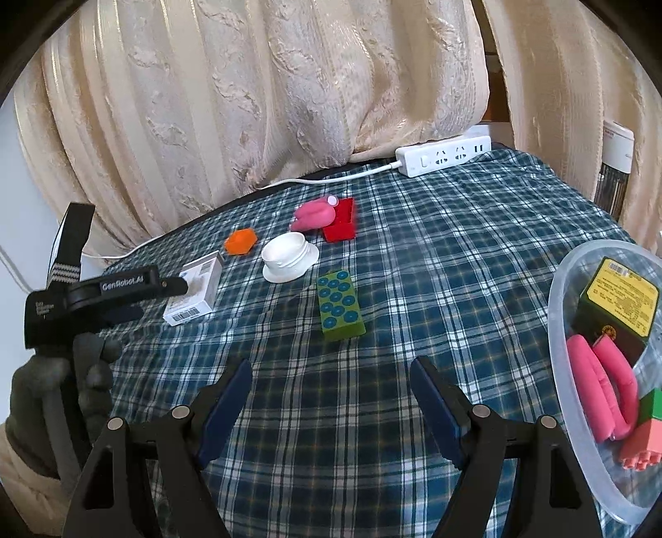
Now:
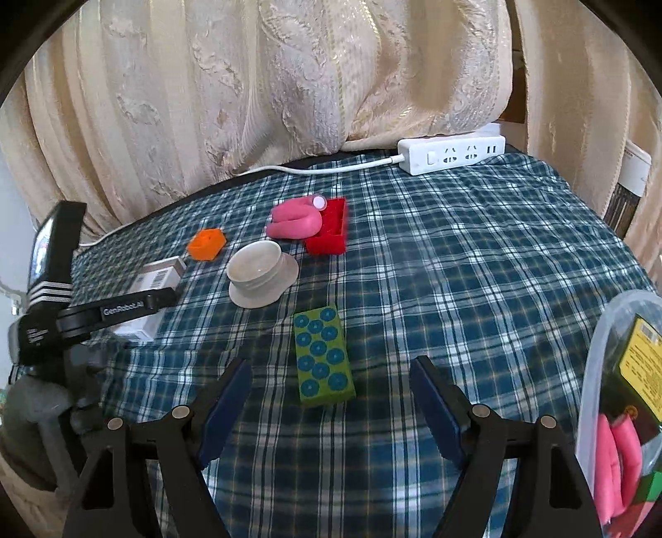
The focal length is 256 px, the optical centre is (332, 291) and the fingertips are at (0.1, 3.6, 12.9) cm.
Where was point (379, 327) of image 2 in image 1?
[382, 283]
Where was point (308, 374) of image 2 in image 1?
[328, 314]
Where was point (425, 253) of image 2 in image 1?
[418, 233]
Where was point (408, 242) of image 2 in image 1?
[405, 226]
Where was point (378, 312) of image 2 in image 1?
[381, 274]
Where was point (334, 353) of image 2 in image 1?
[348, 299]
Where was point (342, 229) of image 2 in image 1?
[352, 219]
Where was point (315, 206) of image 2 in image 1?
[329, 203]
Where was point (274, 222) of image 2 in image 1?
[297, 219]
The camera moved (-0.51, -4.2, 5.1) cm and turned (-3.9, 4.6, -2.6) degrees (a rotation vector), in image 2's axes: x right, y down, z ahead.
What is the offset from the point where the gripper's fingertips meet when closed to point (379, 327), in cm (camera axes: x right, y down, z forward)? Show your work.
Same point in image 1: (382, 283)
Lens distortion: small
Without the rotation = (382, 283) rotated by (3.9, -4.6, 2.6) degrees = (362, 267)
Shift in y = 267 − 327 = -60 px
Pixels from centre = 267 − 291 = -24 px
Depth = (focal length × move down − pixels from centre × move ahead) / shift = (256 × (-4.2) − (-24) × 5.1) / (-60) = (-1075.2 − (-122.4)) / (-60) = -952.8 / (-60) = 15.9 cm
Right of the camera = (x − centre x) × depth / focal length = (379 − 332) × 15.9 / 256 = 2.9 cm
Down from the camera = (y − centre y) × depth / focal length = (327 − 291) × 15.9 / 256 = 2.2 cm
From the fingertips = (right, down, depth) − fingertips = (2.9, 2.2, 15.9) − (0.1, 3.6, 12.9) = (2.8, -1.4, 3.0) cm
Between the fingers? no
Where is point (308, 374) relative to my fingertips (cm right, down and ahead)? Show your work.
Same point in image 1: (328, 314)
Lens distortion: small
Without the rotation = (328, 314) rotated by (3.9, -4.6, 2.6) degrees = (307, 296)
Shift in y = 296 − 374 = -78 px
Pixels from centre = 296 − 291 = 5 px
Depth = (focal length × move down − pixels from centre × move ahead) / shift = (256 × (-4.2) − 5 × 5.1) / (-78) = (-1075.2 − 25.5) / (-78) = -1100.7 / (-78) = 14.1 cm
Right of the camera ≈ -1.4 cm
Down from the camera ≈ 4.8 cm
From the fingertips = (right, down, depth) − fingertips = (-1.4, 4.8, 14.1) − (0.1, 3.6, 12.9) = (-1.5, 1.2, 1.2) cm
Between the fingers? maybe
